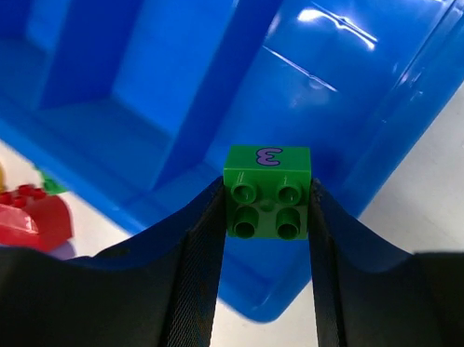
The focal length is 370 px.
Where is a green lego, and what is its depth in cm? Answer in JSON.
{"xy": [267, 180], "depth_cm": 13.1}
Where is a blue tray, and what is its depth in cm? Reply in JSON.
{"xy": [154, 43], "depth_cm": 23.5}
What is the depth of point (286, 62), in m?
0.212
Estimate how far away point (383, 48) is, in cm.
19.5
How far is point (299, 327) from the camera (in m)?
0.270
